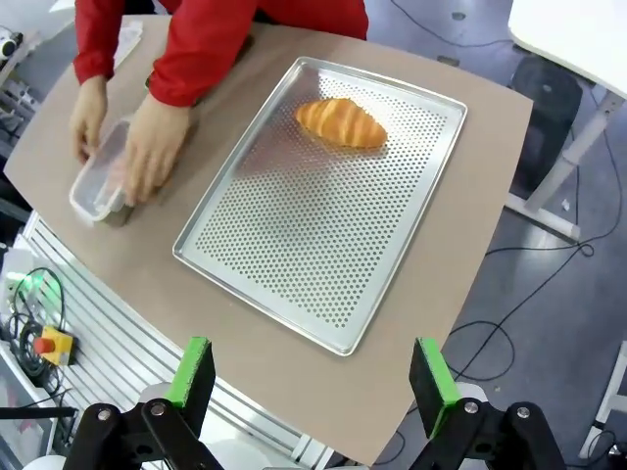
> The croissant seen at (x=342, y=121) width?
roughly 7cm
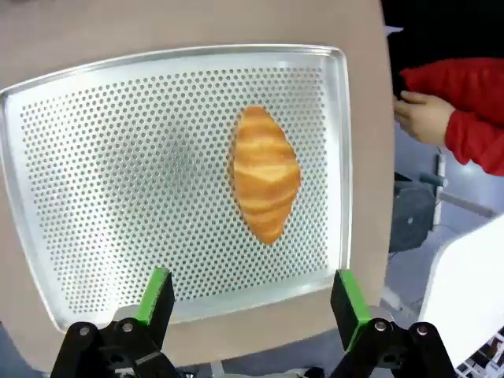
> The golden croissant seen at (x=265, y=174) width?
roughly 7cm
